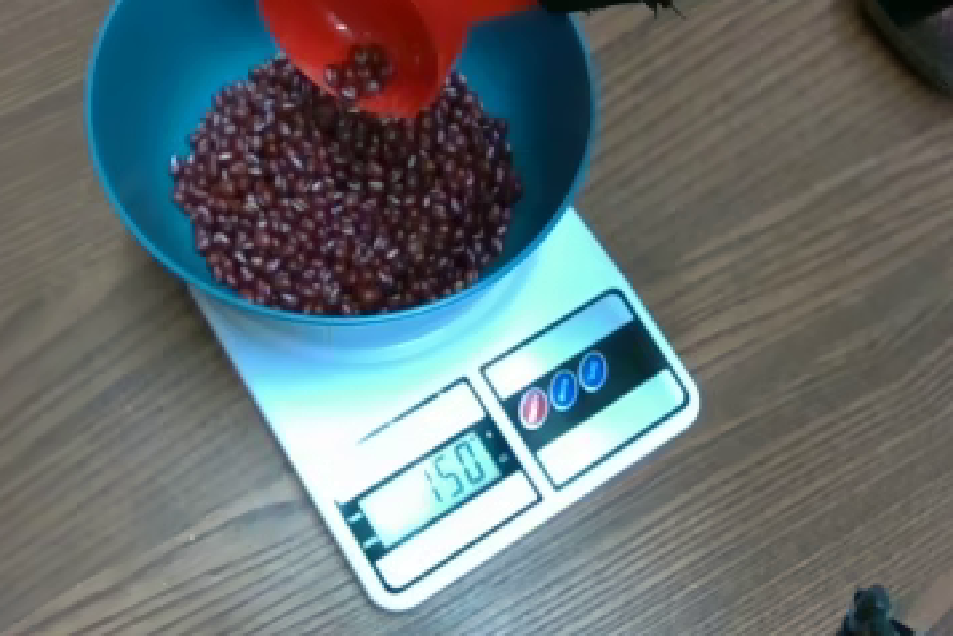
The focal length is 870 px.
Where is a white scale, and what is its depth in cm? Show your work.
Location: (452, 426)
Endpoints: (292, 458), (612, 265)
Span in pixels = sqrt((612 - 292)^2 + (458 - 265)^2) = 374 px
Real span ≈ 15.0 cm
Depth = focal length * real span / span in pixels = 870 * 15.0 / 374 = 34.9 cm
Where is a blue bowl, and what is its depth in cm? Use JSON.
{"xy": [185, 38], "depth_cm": 32.3}
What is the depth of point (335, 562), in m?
0.334
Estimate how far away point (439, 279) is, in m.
0.316
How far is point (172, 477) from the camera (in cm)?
34.2
